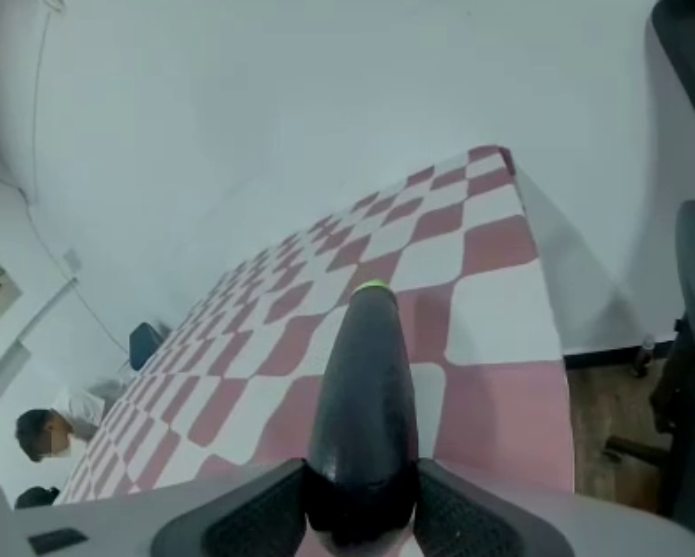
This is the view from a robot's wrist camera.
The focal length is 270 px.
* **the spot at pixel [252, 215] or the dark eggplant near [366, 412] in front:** dark eggplant near [366, 412]
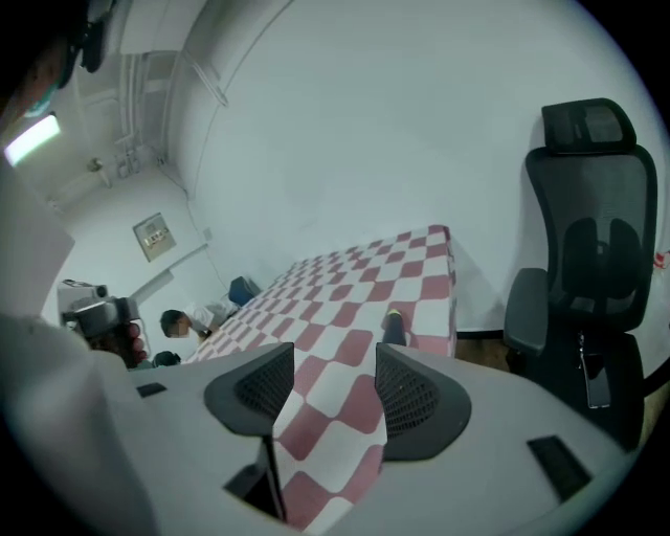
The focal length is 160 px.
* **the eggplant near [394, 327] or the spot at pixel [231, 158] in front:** eggplant near [394, 327]
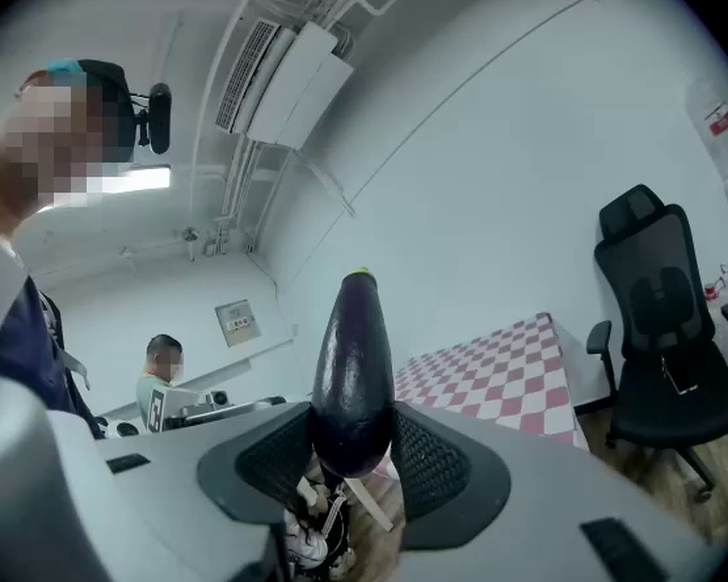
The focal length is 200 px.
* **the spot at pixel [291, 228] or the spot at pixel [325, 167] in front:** spot at pixel [325, 167]
